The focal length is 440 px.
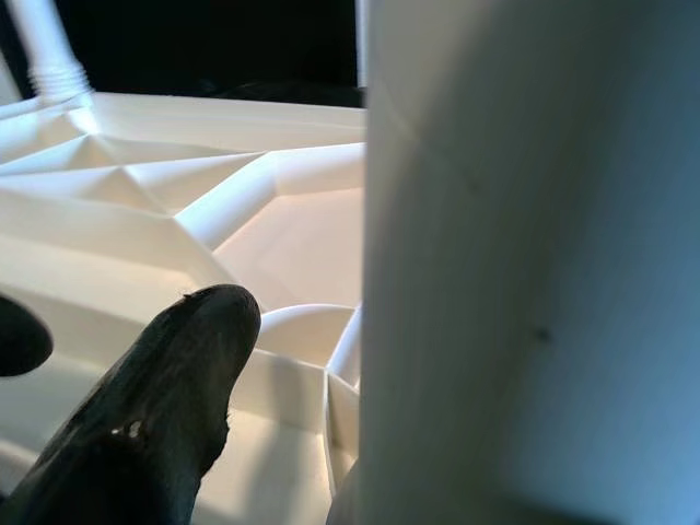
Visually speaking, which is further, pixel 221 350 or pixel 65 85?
pixel 65 85

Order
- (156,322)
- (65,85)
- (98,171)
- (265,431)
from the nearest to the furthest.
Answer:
(156,322), (265,431), (98,171), (65,85)

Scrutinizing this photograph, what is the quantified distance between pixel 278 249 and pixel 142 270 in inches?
2.75

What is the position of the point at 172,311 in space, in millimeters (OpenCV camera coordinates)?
(-32, 9, 79)

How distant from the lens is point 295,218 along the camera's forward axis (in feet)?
0.879

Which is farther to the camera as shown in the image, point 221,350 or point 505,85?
point 221,350

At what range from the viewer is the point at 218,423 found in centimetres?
7.2

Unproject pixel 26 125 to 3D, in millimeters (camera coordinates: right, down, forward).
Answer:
(-303, -125, 414)

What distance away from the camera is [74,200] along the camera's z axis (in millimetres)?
271

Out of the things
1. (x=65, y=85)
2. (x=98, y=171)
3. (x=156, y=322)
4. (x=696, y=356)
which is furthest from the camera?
(x=65, y=85)

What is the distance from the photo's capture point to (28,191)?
27.4 cm

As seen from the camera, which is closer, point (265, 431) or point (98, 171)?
point (265, 431)

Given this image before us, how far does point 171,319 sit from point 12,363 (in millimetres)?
64

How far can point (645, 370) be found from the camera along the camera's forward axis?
5.1 centimetres

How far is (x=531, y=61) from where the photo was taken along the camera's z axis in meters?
0.050

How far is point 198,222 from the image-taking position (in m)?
0.234

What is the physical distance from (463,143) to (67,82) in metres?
0.507

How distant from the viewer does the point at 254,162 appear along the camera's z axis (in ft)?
0.923

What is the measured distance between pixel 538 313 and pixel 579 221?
1.4 centimetres

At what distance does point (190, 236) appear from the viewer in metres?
0.227

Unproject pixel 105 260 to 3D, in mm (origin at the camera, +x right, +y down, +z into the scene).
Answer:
(-130, 2, 235)

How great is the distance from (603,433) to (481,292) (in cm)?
2.2

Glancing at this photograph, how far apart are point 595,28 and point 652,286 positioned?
25 millimetres
